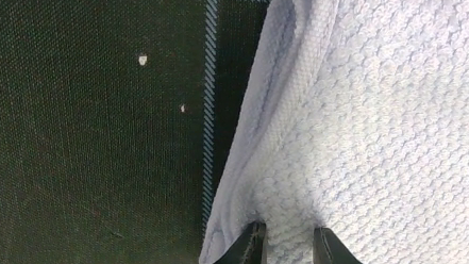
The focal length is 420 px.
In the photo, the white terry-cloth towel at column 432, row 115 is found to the right of the gripper.
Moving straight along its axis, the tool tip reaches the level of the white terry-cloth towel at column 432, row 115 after 3.5 cm.
